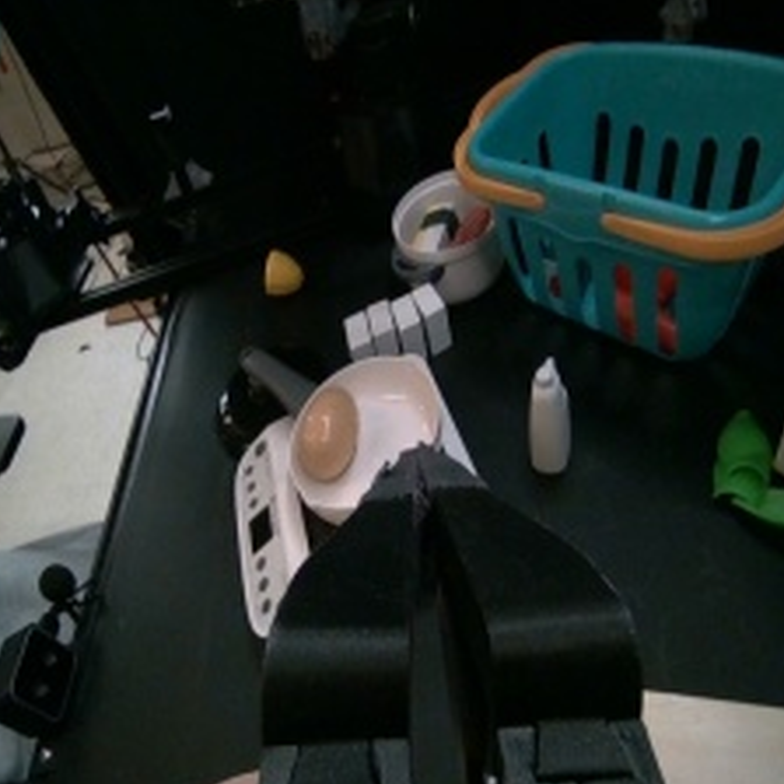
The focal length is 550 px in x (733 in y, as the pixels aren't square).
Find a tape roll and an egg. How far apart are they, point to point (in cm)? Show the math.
Tape roll: at (446, 218), depth: about 53.9 cm
Egg: at (330, 425), depth: about 38.7 cm
Offset in the image plane: about 17.6 cm
Depth offset = 53.9 - 38.7 = 15.2 cm
Straight-line distance = sqrt(offset in the image plane^2 + depth offset^2) = sqrt(17.6^2 + 15.2^2) = 23.3 cm
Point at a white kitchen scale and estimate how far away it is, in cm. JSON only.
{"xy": [288, 537], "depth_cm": 38.9}
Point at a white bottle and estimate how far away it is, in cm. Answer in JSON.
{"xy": [551, 418], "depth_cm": 37.9}
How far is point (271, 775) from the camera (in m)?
0.070
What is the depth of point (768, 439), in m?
0.377
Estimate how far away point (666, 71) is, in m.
0.455
